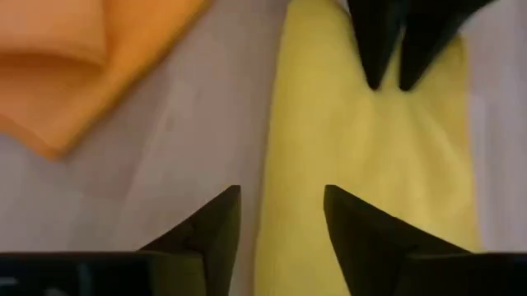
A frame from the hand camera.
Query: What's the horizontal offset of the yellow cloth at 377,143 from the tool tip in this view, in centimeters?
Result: 6.6 cm right
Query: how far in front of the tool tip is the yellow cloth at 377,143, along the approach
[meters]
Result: Around 0.072 m
